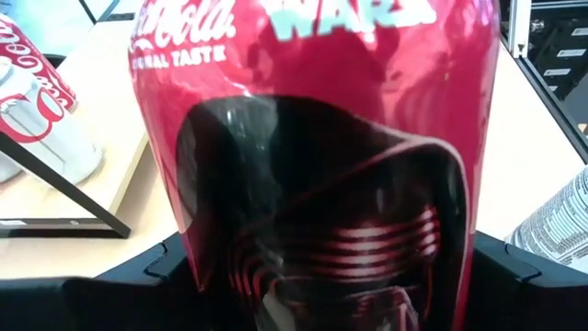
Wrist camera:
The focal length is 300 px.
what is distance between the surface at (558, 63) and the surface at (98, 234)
About 34.6 inches, straight-line.
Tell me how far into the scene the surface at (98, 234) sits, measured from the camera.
Close to 13.2 inches.
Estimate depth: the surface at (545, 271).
Depth: 2.4 inches.
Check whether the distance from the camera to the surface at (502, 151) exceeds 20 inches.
No
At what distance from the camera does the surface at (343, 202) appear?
The depth is 2.1 inches.
